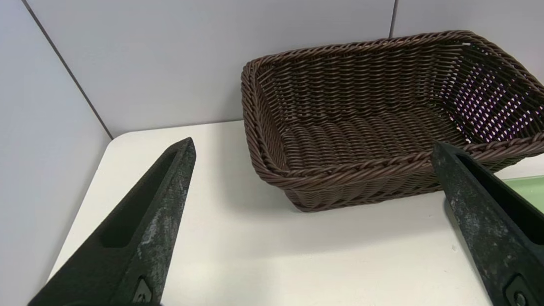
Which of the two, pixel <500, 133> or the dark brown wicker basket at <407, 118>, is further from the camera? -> The dark brown wicker basket at <407, 118>
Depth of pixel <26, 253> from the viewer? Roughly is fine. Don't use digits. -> Thirty-two centimetres
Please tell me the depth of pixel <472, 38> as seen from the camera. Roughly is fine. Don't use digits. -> Thirty-seven centimetres
